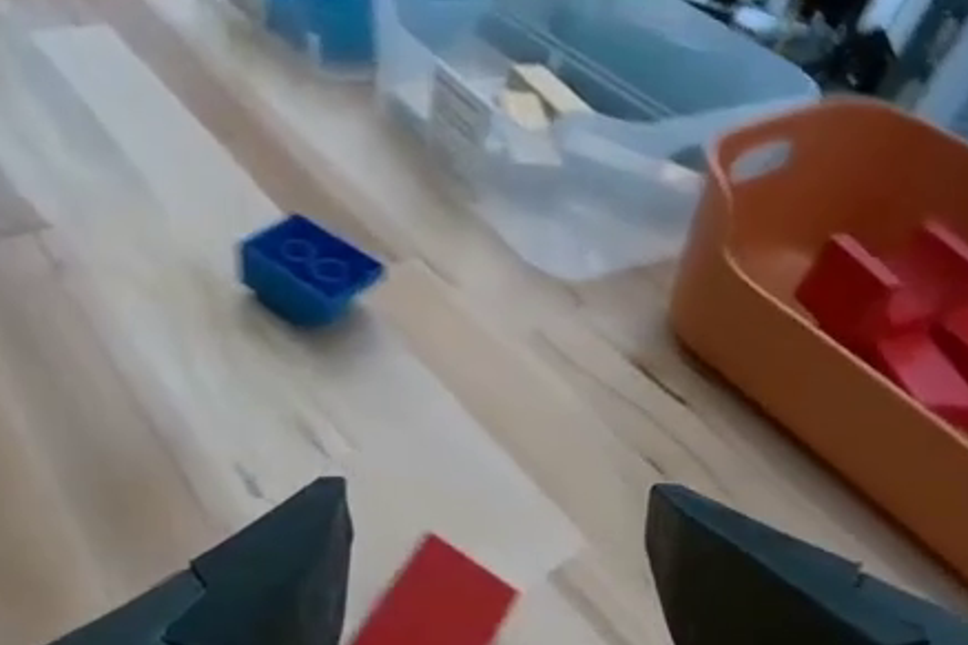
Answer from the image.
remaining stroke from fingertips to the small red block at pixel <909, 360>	16.4 centimetres
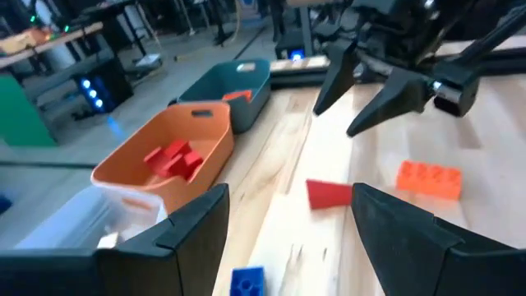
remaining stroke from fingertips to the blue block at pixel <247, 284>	10.2 centimetres
